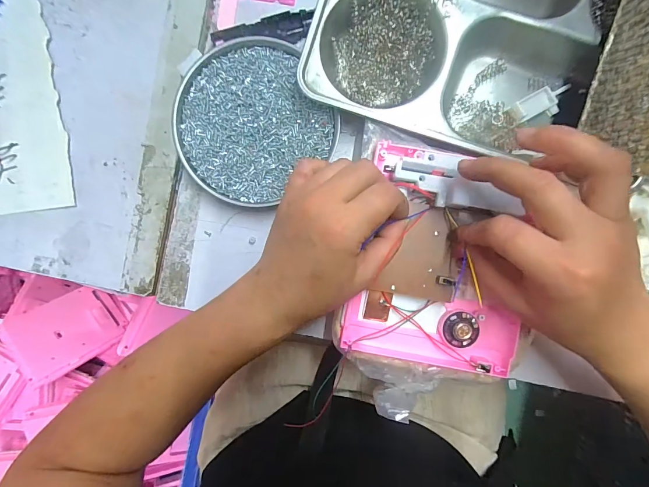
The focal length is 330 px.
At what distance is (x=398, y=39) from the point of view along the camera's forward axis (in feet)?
0.899

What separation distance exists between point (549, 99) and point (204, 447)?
51.8 centimetres

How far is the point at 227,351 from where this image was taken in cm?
23.5

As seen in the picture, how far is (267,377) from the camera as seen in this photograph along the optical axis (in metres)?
0.379

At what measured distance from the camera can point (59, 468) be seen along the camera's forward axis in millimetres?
232

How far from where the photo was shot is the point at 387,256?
0.238 metres

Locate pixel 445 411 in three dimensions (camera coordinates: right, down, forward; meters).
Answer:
(0.129, 0.178, 0.355)

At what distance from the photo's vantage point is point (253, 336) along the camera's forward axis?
23.3cm

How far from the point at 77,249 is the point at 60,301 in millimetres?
403

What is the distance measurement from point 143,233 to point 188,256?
42 mm

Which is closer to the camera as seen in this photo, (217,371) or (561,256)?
(561,256)

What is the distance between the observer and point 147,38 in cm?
29.2

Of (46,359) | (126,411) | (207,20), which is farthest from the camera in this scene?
(46,359)

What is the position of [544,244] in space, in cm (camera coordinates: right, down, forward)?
(12.1, 0.0, 18.5)

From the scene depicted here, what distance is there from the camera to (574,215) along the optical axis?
179 millimetres

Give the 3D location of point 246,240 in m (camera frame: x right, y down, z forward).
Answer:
(-0.071, -0.003, 0.303)

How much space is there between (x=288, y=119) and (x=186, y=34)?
0.117 meters

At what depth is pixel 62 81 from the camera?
0.295 m

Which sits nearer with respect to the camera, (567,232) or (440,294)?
(567,232)

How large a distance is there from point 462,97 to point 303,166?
16.1 centimetres

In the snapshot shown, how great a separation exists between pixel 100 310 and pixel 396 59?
630 mm

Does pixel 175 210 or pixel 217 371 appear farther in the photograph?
pixel 175 210

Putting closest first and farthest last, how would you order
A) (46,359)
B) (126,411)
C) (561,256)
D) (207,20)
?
(561,256) < (126,411) < (207,20) < (46,359)
